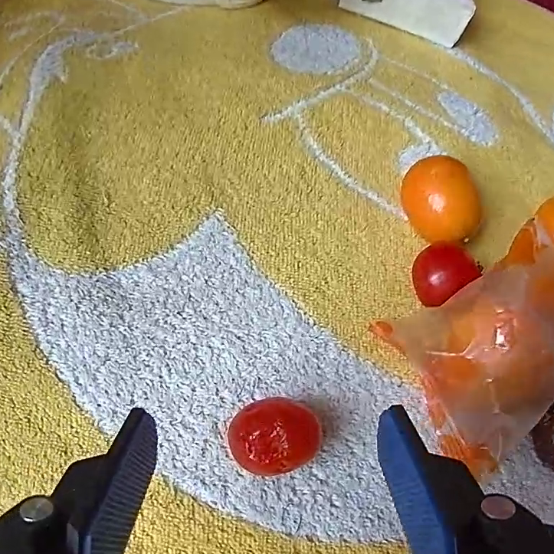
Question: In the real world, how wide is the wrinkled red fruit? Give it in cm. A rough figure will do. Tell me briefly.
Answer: Approximately 3 cm.

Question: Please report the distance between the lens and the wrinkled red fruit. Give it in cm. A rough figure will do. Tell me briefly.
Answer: Depth: 14 cm.

